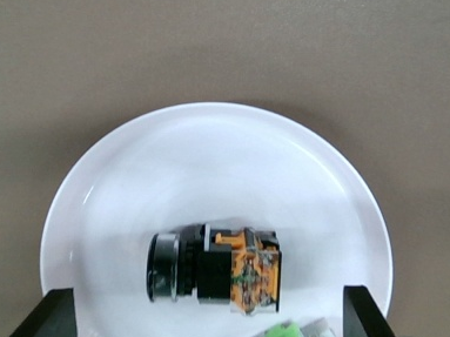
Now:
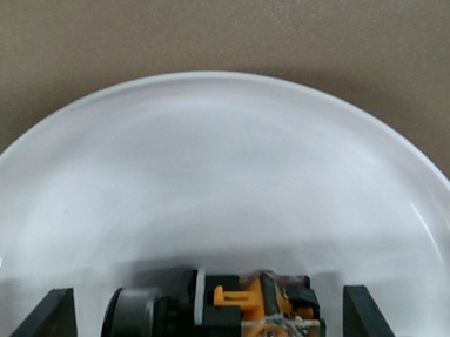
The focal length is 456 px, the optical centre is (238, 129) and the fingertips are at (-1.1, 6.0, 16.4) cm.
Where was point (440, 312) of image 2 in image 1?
[357, 255]
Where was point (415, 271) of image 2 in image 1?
[342, 229]
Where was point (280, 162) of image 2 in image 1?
[258, 158]
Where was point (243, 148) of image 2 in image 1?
[235, 149]
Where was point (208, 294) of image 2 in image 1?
[212, 237]
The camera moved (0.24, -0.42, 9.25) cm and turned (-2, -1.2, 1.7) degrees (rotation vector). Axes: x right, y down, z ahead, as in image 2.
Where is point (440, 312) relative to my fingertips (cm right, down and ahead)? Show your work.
Same point in image 1: (357, 255)
Lens distortion: small
Without the rotation = (357, 255) rotated by (2, 1.2, -1.7) degrees = (370, 235)
Shift in y = 235 - 312 = -77 px
Pixels from centre = 235 - 129 = 106 px
Depth = (focal length · move down - pixels from centre · move ahead) / shift = (456 · (-0.42) - 106 · 9.25) / (-77) = (-191.52 - 980.5) / (-77) = -1172.02 / (-77) = 15.2 cm
Right of the camera = (x - centre x) · depth / focal length = (440 - 238) · 15.2 / 456 = 6.7 cm
Down from the camera = (y - centre y) · depth / focal length = (312 - 129) · 15.2 / 456 = 6.1 cm
Offset = (right, down, depth) - fingertips = (6.7, 6.1, 15.2) - (-1.1, 6.0, 16.4) = (7.8, 0.1, -1.2) cm
Would closing now pinch that exact spot? no
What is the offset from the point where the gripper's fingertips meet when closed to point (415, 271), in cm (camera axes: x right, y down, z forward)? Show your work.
Same point in image 1: (342, 229)
Lens distortion: small
Without the rotation = (342, 229) rotated by (2, 1.2, -1.7) degrees = (354, 210)
Shift in x = 354 - 415 = -61 px
Pixels from centre = 354 - 238 = 116 px
Depth = (focal length · move right - pixels from centre · move ahead) / shift = (456 · 0.24 - 116 · 9.25) / (-61) = (109.44 - 1073) / (-61) = -963.56 / (-61) = 15.8 cm
Right of the camera = (x - centre x) · depth / focal length = (415 - 238) · 15.8 / 456 = 6.1 cm
Down from the camera = (y - centre y) · depth / focal length = (271 - 129) · 15.8 / 456 = 4.9 cm
Offset = (right, down, depth) - fingertips = (6.1, 4.9, 15.8) - (-1.1, 6.0, 16.4) = (7.2, -1.1, -0.6) cm
Would closing now pinch that exact spot? no
